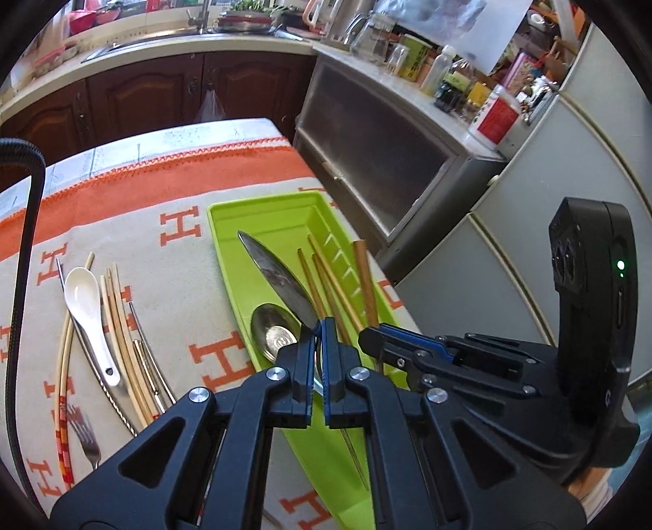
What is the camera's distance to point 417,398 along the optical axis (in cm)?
7.0

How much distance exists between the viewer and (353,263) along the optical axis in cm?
23.0

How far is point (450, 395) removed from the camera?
0.064 metres

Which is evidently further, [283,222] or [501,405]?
[283,222]

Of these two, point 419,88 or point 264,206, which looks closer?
point 264,206

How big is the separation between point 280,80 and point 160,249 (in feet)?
2.544

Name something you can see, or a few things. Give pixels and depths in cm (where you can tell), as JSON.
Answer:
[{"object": "white spoon", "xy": [88, 314]}, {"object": "metal spoon", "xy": [281, 277]}, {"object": "fork", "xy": [88, 440]}, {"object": "green tray", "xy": [228, 253], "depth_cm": 23.7}, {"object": "cloth", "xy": [163, 285], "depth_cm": 19.9}]

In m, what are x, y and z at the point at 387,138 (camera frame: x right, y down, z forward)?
(0.170, -0.293, 0.564)

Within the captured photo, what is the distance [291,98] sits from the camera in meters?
0.794

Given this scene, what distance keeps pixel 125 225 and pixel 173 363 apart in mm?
163

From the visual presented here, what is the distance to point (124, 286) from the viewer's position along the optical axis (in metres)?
0.184

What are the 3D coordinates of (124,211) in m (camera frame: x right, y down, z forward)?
(-0.228, -0.050, 0.224)

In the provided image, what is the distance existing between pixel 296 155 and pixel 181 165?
0.572ft

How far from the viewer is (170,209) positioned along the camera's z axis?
0.247 metres

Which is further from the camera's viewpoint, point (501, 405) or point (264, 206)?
point (264, 206)

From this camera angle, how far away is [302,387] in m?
0.075

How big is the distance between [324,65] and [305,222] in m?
0.688

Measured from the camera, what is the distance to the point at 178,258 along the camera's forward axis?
0.218 metres
